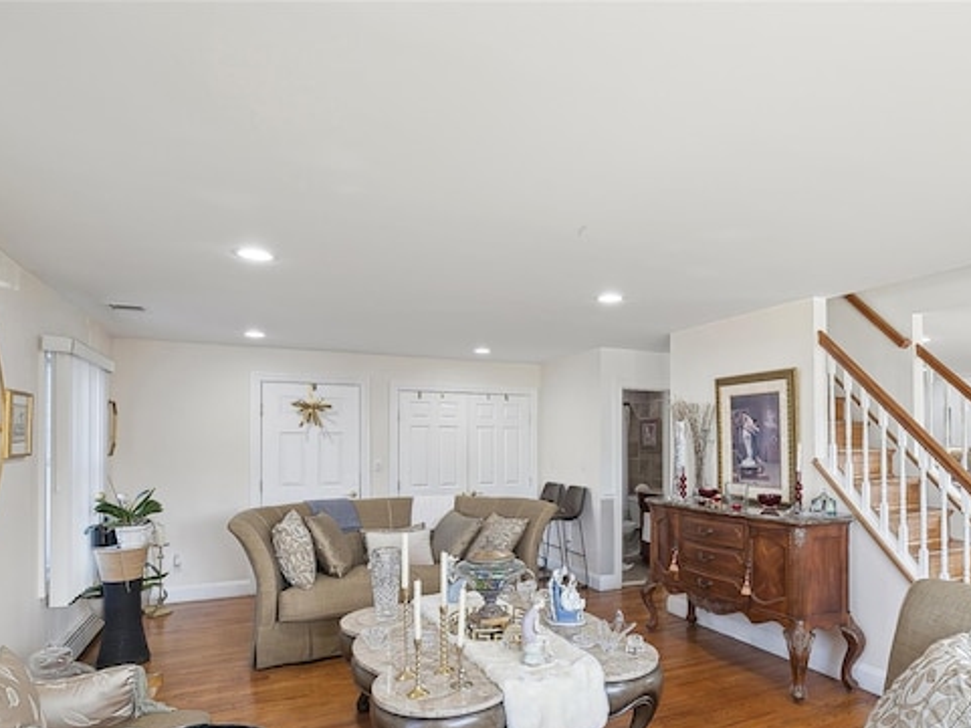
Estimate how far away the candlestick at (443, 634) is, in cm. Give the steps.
Opposite edges: (444, 603), (444, 674)
True size ≈ 26.5 cm
Size in the image = 674 − 603 = 71 px
Focal length ≈ 590 px
Depth = focal length × true size / size in the image = 590 × 26.5 / 71 = 220.2 cm
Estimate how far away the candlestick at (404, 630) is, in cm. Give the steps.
Opposite edges: (408, 589), (405, 682)
True size ≈ 37.2 cm
Size in the image = √((408 − 405)² + (682 − 589)²) = 93 px
Depth = focal length × true size / size in the image = 590 × 37.2 / 93 = 236.0 cm
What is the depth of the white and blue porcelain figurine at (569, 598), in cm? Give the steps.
Opposite edges: (566, 571), (566, 626)
True size ≈ 25.3 cm
Size in the image = 626 − 571 = 55 px
Depth = focal length × true size / size in the image = 590 × 25.3 / 55 = 271.4 cm
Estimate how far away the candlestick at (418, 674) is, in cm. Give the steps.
Opposite edges: (418, 640), (418, 700)
True size ≈ 20.7 cm
Size in the image = 700 − 640 = 60 px
Depth = focal length × true size / size in the image = 590 × 20.7 / 60 = 203.6 cm
